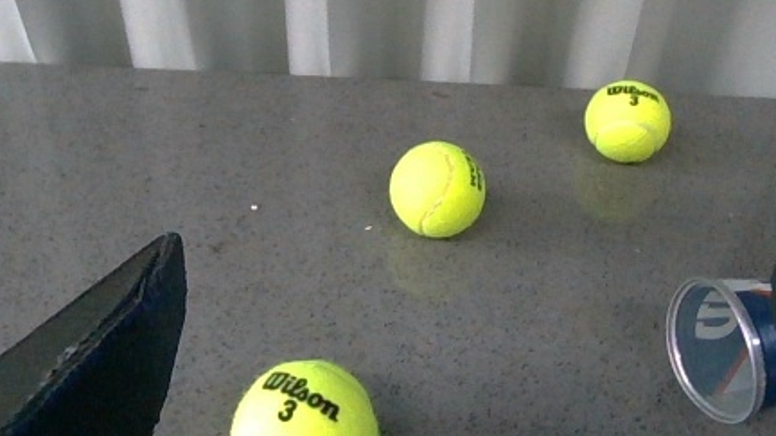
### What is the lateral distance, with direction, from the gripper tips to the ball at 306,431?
53 mm to the left

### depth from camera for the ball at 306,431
313 mm

